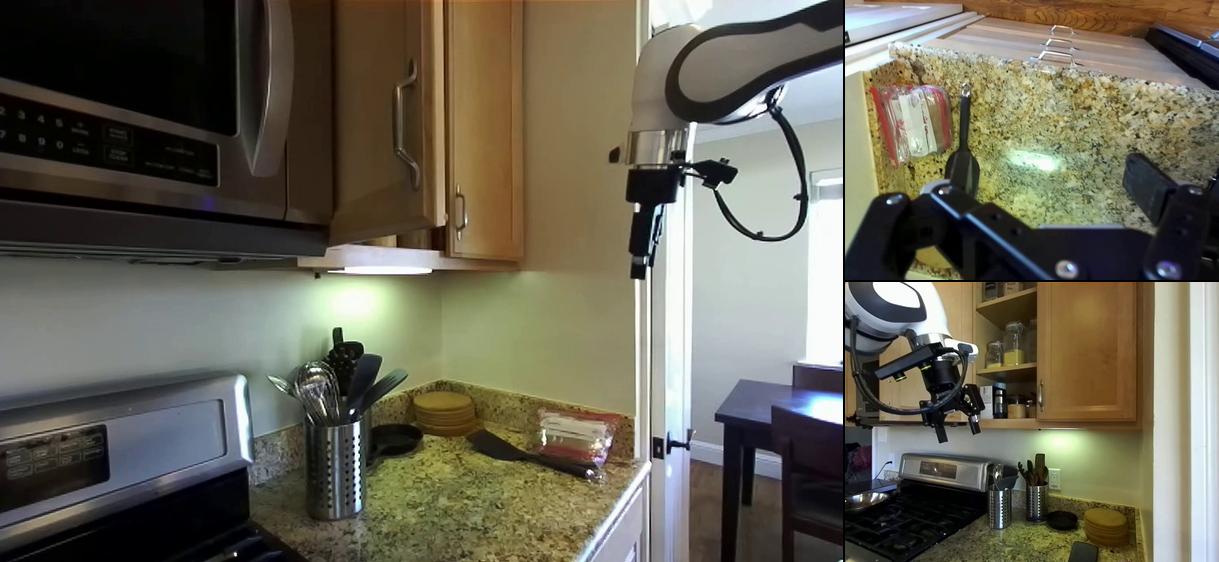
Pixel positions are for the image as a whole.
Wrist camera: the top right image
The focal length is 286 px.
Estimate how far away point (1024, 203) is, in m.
0.791
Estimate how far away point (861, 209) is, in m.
0.683
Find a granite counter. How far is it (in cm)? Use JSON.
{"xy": [1057, 116], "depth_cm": 64.7}
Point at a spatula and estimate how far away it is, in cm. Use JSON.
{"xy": [964, 164], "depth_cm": 14.9}
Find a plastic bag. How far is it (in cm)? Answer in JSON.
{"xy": [915, 120], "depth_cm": 64.4}
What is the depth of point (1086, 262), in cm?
8.0
